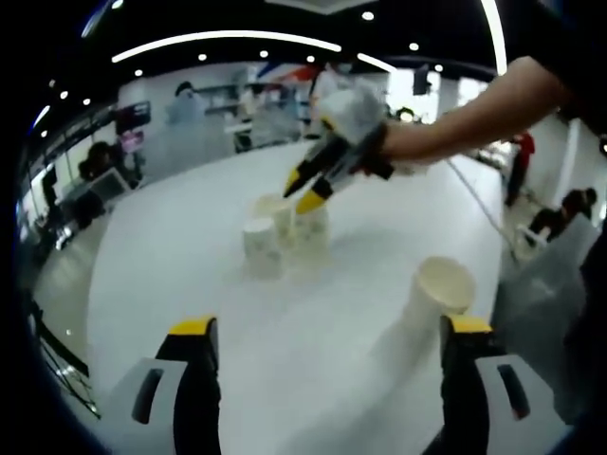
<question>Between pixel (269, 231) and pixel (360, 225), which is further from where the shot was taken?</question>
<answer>pixel (360, 225)</answer>
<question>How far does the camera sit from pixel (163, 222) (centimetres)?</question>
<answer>42.7 centimetres</answer>
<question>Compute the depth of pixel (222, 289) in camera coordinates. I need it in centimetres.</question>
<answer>27.8 centimetres</answer>
